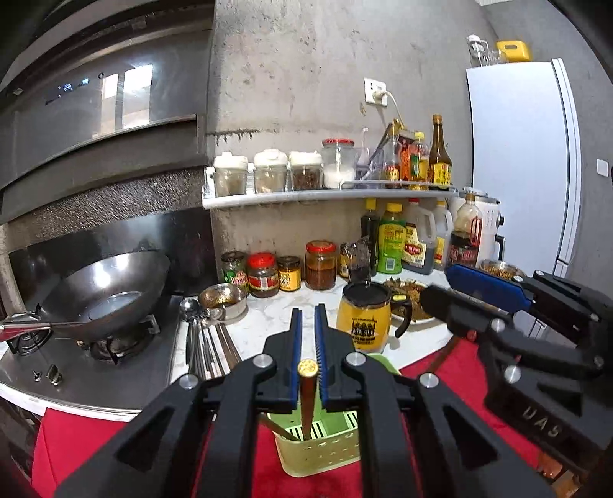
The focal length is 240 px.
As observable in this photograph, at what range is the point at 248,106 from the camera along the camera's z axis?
1.726 ft

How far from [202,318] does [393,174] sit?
0.646m

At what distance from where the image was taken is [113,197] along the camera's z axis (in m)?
0.478

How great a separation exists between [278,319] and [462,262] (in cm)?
61.2

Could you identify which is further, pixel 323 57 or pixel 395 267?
pixel 395 267

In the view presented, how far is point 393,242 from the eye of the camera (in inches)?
28.93

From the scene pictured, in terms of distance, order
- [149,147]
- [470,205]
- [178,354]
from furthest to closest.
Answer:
[470,205], [149,147], [178,354]

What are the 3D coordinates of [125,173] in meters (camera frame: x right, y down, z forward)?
(-0.456, -0.214, 0.437)

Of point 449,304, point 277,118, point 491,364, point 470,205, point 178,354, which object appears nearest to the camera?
point 491,364

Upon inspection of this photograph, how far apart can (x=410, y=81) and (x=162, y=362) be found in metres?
1.119

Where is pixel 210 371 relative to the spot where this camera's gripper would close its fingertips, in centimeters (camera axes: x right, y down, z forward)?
(-17.9, 17.8, 25.3)

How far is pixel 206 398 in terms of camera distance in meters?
0.064

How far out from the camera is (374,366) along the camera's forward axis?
0.072 m

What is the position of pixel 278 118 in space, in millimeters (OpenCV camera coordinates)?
(-75, -382, 564)

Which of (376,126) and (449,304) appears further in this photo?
(376,126)

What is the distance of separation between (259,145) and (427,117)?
0.644 meters

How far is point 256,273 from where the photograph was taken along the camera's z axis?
24.52 inches

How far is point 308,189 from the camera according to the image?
1.814 ft

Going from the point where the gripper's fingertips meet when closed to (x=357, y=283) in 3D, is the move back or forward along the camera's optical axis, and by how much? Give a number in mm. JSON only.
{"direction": "forward", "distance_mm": 309}

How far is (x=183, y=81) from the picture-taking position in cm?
39.8

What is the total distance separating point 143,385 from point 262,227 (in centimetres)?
50.4

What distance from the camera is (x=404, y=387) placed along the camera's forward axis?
0.068 metres

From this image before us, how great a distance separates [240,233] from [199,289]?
20.9 centimetres

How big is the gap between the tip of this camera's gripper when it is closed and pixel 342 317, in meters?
0.288

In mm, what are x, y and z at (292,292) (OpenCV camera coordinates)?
(-38, 99, 679)

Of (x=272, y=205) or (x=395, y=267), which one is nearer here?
(x=272, y=205)

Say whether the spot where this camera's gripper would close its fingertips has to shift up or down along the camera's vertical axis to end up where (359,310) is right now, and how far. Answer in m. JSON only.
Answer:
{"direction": "down", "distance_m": 0.051}
